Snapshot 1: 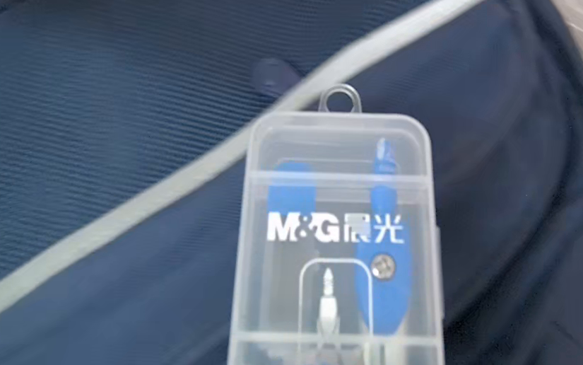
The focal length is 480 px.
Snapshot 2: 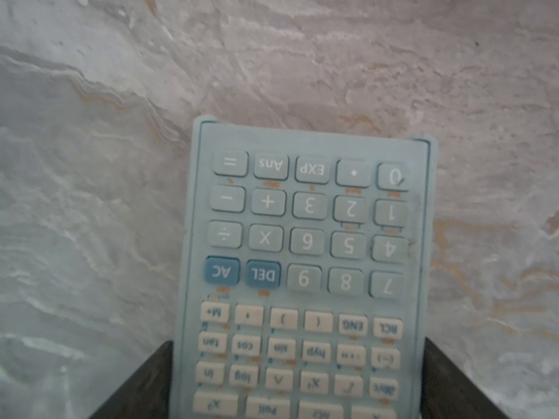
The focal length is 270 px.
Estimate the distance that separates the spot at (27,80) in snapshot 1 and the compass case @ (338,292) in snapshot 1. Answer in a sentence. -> My estimate is 6.2in.
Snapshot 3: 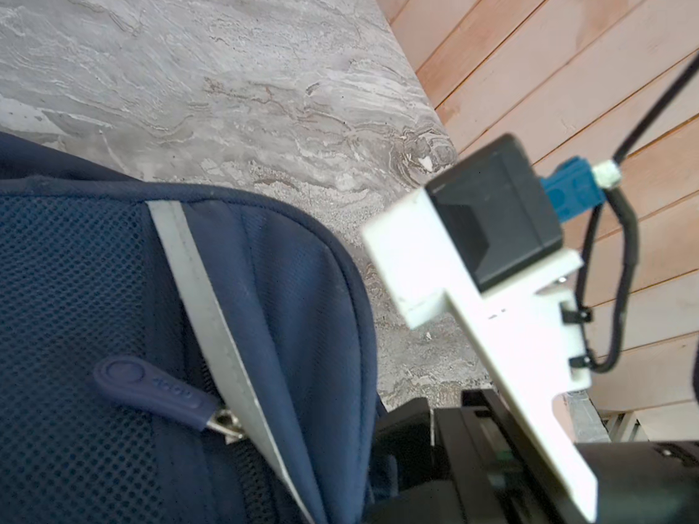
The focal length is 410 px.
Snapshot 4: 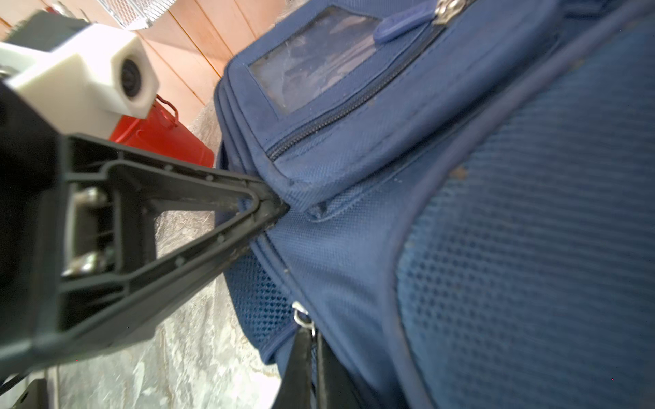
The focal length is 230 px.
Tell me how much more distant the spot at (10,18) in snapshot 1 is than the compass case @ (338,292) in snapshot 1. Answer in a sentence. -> Depth difference is 4.3in.
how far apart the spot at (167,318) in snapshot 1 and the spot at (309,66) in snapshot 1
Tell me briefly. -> Roughly 3.7in.
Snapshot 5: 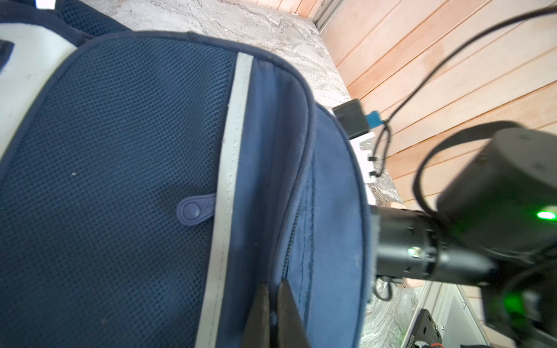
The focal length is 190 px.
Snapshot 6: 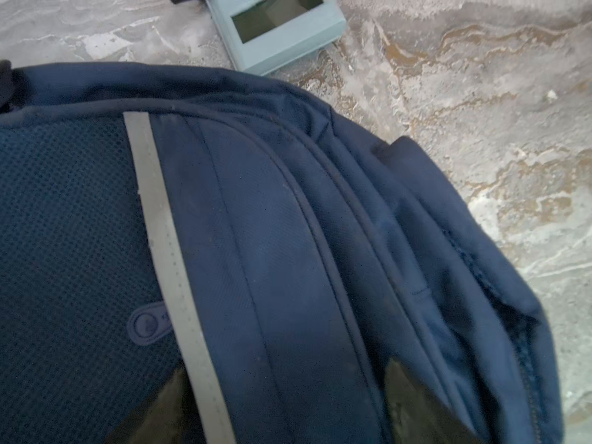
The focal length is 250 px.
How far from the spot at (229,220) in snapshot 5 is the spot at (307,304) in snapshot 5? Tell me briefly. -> About 2.2in.
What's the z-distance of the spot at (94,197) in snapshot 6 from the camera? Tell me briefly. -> Roughly 3.5in.
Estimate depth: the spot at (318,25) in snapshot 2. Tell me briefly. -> 4.0in, roughly.
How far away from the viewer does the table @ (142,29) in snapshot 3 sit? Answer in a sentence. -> It's 12.7in away.
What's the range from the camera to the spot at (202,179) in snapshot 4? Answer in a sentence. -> That's 3.8in.
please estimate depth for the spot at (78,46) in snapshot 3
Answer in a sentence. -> It's 11.3in away.
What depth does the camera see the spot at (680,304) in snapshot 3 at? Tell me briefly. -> Looks like 18.8in.
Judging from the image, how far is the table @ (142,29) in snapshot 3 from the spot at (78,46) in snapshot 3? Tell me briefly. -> 2.0in
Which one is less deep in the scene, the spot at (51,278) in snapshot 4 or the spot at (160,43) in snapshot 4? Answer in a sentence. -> I'd say the spot at (51,278) in snapshot 4.
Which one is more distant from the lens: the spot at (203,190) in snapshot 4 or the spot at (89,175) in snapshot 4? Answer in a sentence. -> The spot at (203,190) in snapshot 4 is further away.
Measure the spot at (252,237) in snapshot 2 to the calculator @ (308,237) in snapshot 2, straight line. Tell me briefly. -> Close to 0.7in.
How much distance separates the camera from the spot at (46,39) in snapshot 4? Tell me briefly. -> 3.7in or so.
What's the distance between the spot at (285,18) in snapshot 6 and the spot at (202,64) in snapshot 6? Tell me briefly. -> 2.6in or so.
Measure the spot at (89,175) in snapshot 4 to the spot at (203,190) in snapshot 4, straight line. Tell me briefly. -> Straight line: 1.4in.
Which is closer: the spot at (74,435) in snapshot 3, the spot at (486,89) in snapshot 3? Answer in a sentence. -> I'd say the spot at (74,435) in snapshot 3.
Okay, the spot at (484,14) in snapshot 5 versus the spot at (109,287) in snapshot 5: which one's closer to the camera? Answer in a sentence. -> The spot at (109,287) in snapshot 5 sits closer.
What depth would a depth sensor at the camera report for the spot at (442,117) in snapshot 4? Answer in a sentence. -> That's 2.6in.
